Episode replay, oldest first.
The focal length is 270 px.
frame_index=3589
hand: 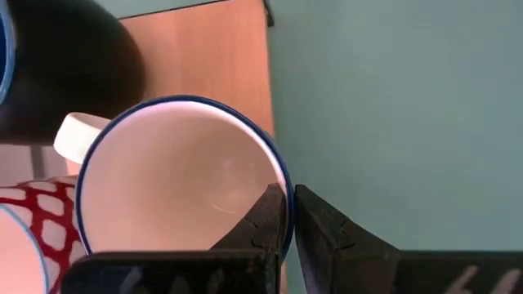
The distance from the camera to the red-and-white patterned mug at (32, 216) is 13.3 cm.
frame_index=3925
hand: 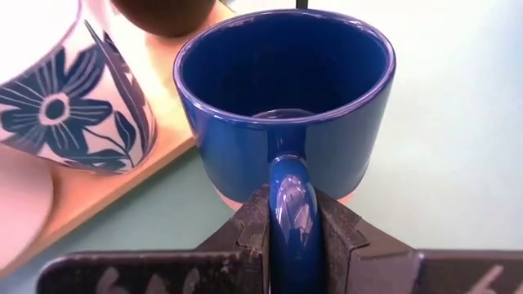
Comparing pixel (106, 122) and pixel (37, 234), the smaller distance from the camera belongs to pixel (106, 122).
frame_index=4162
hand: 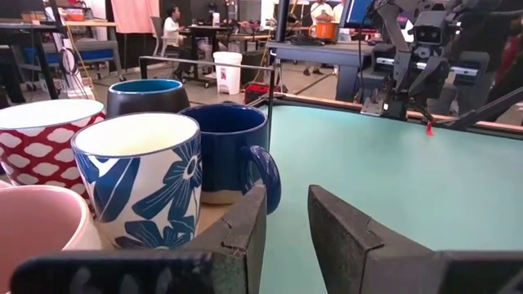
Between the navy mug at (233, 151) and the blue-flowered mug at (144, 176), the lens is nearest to the blue-flowered mug.
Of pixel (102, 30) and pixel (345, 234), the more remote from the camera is pixel (102, 30).
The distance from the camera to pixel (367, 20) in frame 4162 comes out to 90.2 cm.
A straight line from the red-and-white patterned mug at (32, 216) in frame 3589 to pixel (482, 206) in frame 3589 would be 32.2 cm long.
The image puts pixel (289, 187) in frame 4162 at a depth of 40.6 cm.
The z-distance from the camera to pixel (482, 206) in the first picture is 22.7 cm.
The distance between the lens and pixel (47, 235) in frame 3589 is 13.3 cm.
